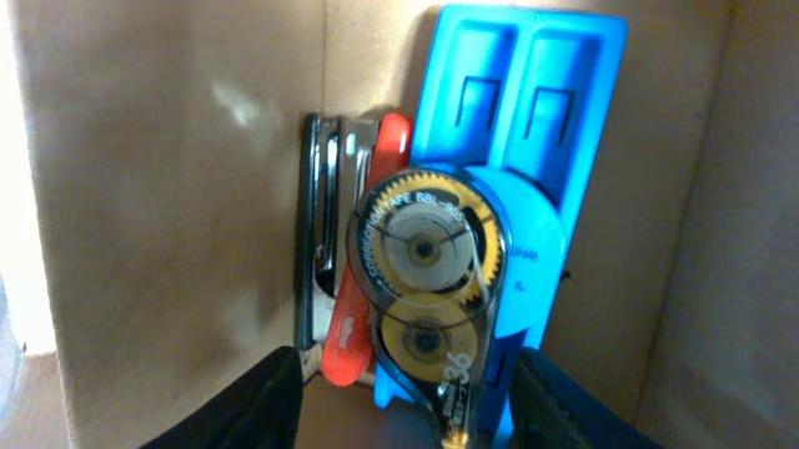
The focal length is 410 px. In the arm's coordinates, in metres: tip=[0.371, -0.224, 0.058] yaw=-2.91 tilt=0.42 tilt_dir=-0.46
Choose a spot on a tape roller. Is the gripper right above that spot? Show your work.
Tape roller: at (431, 287)
Where the gripper would land: (425, 328)
Offset right in the image: about 0.001 m
Offset up in the image: about 0.012 m
Image right, in the arm's axes = (cos(yaw), sin(yaw)) = (cos(-2.91), sin(-2.91)) = (-0.973, -0.230)
Image up, in the arm's axes = (-sin(yaw), cos(yaw)) = (0.230, -0.973)
Move = offset right * image right + offset up * image up = 0.001 * (-0.973, -0.230) + 0.012 * (0.230, -0.973) = (0.002, -0.012) m
New position = tip + move = (0.371, -0.224) + (0.002, -0.012) = (0.373, -0.236) m
Distance to move = sqrt(0.002^2 + (-0.012)^2) = 0.012 m
Lined up (within 0.02 m)? 0.012 < 0.02, so yes
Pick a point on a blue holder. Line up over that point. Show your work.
Blue holder: at (537, 75)
Where the gripper would land: (425, 328)
Offset right in the image: about 0.025 m
Offset up in the image: about 0.071 m
Image right, in the arm's axes = (cos(yaw), sin(yaw)) = (cos(-2.91), sin(-2.91)) = (-0.973, -0.230)
Image up, in the arm's axes = (-sin(yaw), cos(yaw)) = (0.230, -0.973)
Move = offset right * image right + offset up * image up = 0.025 * (-0.973, -0.230) + 0.071 * (0.230, -0.973) = (-0.008, -0.075) m
New position = tip + move = (0.371, -0.224) + (-0.008, -0.075) = (0.363, -0.299) m
Distance to move = sqrt((-0.008)^2 + (-0.075)^2) = 0.075 m
Lined up already (within 0.02 m)? 0.075 >= 0.02, so no
